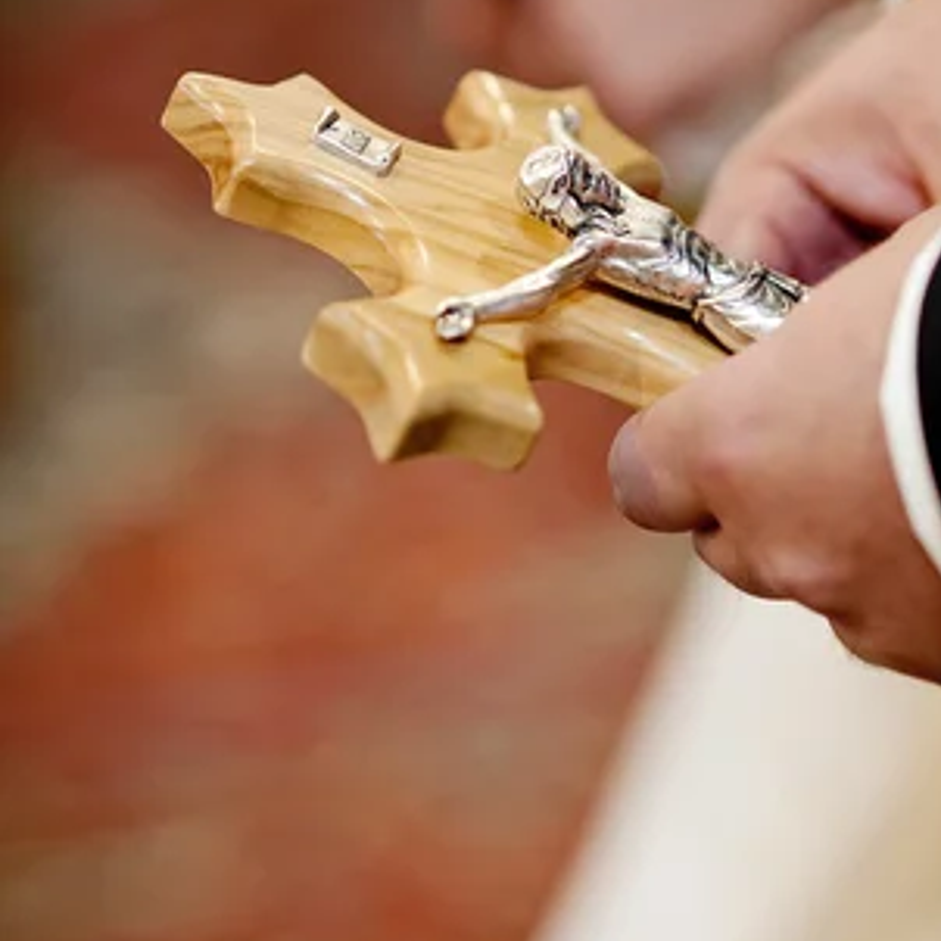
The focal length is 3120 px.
Any idea how far the wooden crucifix at column 475, row 253 is from the spot at pixel column 874, row 936? [inches] Reply in plain English.
Answer: Estimated: 16.8 inches.
Any idea how far the white shirt cuff at column 911, row 425 is from the silver jesus figure at column 624, row 257? [inches] Reply in plain English.
Answer: Estimated: 4.4 inches.
Any idea how far the spot at pixel column 867, row 842 is from the spot at pixel column 771, row 892? [inches] Reply in plain English.
Answer: Estimated: 2.1 inches.
